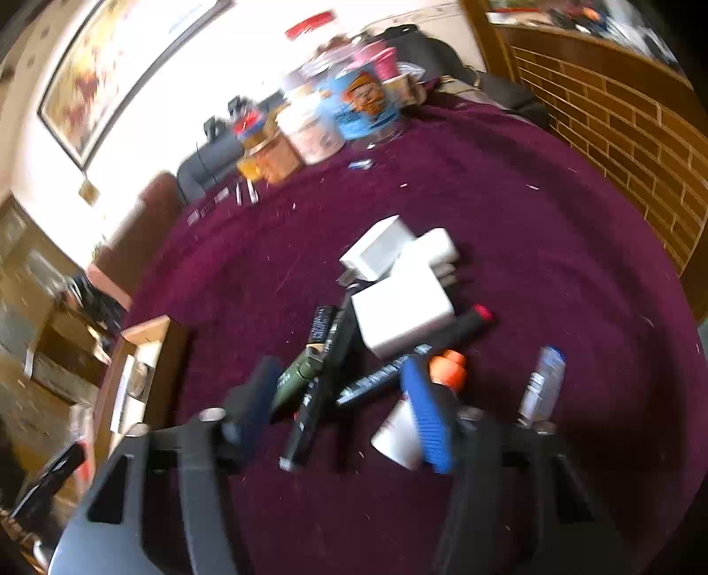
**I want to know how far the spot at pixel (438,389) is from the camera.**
8.8 cm.

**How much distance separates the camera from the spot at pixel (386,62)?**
37.3 cm.

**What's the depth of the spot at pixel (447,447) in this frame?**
6.3 cm.

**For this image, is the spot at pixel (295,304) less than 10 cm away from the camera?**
No.

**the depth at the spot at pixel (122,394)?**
32.1 cm.

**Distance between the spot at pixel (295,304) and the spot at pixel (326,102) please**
30.1 cm.

